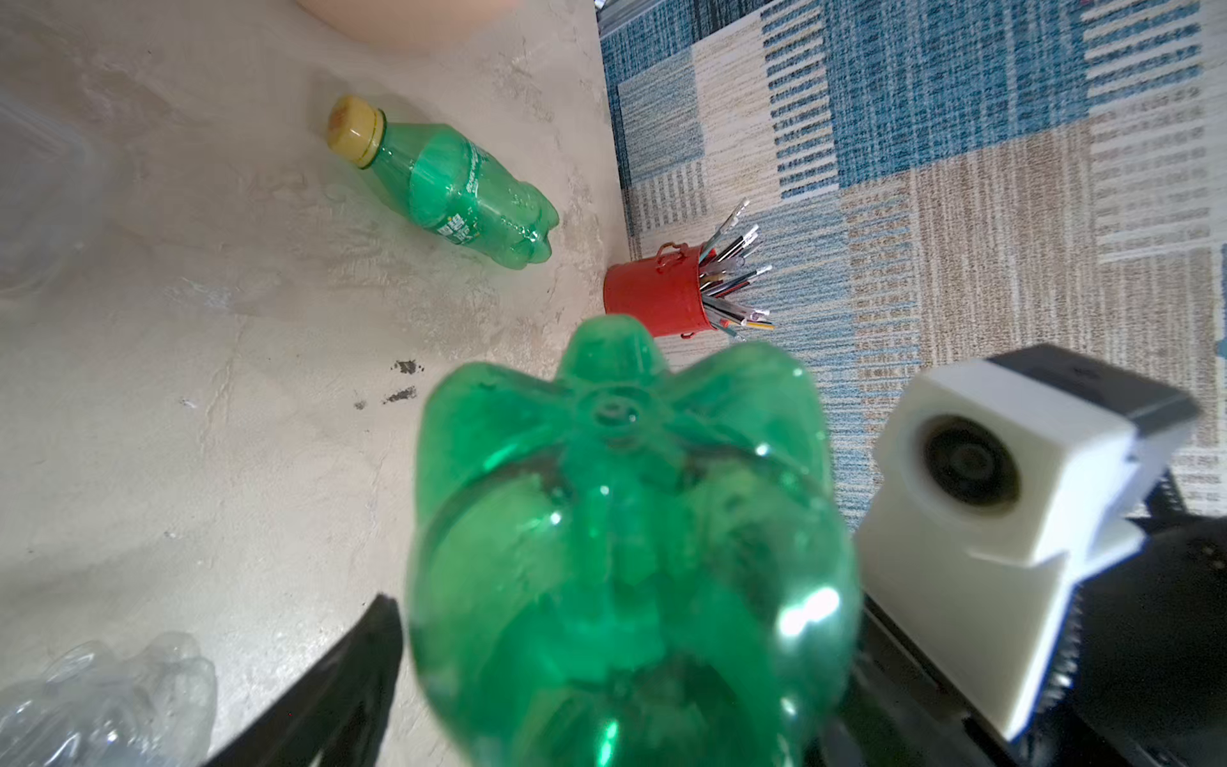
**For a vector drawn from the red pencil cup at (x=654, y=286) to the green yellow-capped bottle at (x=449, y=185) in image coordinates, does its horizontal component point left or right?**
left

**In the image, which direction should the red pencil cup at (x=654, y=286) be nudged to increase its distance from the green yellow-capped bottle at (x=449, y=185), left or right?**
right

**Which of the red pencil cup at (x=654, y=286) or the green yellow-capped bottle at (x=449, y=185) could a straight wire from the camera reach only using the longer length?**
the red pencil cup

